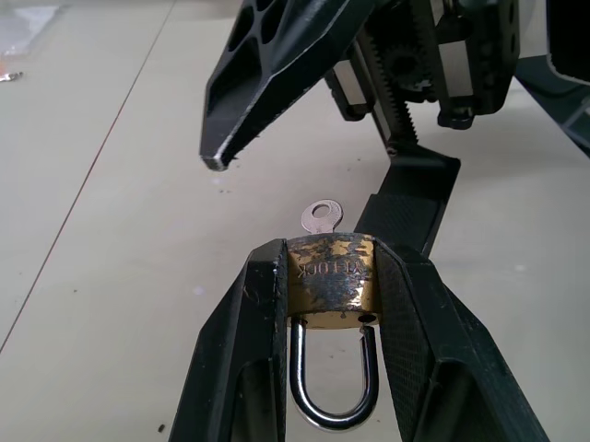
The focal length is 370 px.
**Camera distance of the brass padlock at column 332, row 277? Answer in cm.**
8.7 cm

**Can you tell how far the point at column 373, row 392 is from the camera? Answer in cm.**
7.2 cm

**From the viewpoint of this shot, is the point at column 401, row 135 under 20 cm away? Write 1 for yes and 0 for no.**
1

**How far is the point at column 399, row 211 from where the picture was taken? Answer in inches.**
4.9 in

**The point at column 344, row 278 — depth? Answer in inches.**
3.4 in

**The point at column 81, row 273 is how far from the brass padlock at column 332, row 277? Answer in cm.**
18.3 cm

